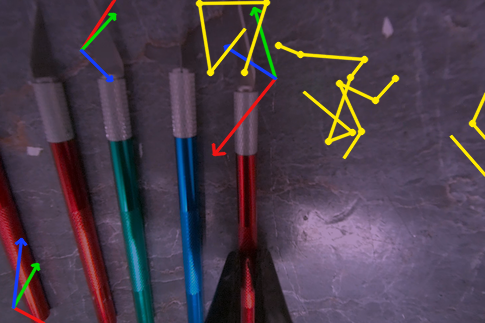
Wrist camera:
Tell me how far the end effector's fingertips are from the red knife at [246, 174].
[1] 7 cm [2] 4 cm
[2]
